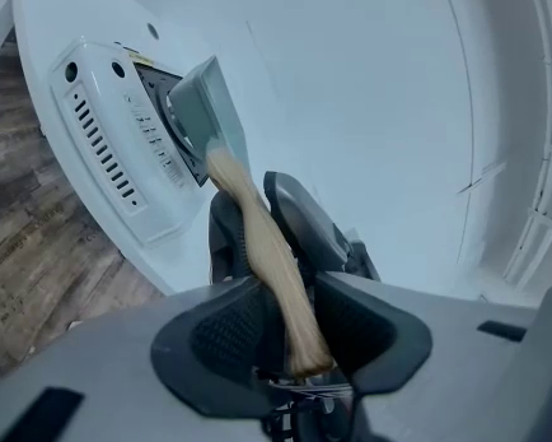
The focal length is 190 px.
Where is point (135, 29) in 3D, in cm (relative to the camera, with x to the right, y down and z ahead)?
(-40.7, -49.8, 29.9)

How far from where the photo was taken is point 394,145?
0.808m

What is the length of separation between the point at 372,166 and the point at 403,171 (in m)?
0.218

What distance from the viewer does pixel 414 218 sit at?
1074mm

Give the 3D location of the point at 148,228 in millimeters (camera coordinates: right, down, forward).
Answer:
(-159, 15, 220)

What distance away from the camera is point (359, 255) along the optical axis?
17.3 cm

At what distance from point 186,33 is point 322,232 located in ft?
2.883

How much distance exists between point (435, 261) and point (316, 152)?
4.877ft

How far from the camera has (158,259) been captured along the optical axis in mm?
265

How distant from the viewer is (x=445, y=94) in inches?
26.32

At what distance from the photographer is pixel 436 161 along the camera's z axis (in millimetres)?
877

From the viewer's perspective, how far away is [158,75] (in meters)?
0.252

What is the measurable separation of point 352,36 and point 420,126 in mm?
572

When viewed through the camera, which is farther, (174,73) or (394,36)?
(394,36)

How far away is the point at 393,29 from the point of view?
500mm

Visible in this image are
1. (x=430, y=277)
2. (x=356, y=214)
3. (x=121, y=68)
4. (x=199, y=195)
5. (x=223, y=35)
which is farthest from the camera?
(x=430, y=277)

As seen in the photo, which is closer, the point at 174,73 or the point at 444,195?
the point at 174,73

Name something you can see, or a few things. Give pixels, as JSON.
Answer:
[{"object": "pan", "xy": [201, 106]}]
